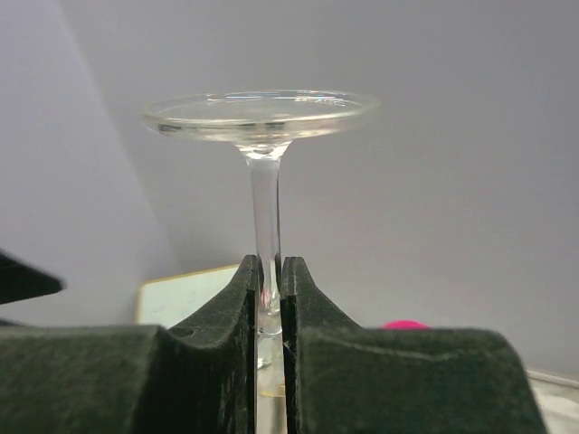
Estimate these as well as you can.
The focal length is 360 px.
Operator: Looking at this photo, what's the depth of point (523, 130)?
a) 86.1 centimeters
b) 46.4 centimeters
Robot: b) 46.4 centimeters
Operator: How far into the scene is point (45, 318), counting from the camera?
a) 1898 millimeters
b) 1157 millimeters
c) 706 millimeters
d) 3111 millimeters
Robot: c) 706 millimeters
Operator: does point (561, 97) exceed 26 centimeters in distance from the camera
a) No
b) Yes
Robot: b) Yes
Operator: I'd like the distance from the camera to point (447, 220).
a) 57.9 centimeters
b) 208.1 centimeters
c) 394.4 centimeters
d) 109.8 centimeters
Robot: a) 57.9 centimeters
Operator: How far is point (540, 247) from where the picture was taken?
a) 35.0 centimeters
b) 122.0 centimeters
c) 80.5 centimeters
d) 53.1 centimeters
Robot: d) 53.1 centimeters
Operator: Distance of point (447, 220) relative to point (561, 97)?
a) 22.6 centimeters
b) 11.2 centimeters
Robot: a) 22.6 centimeters
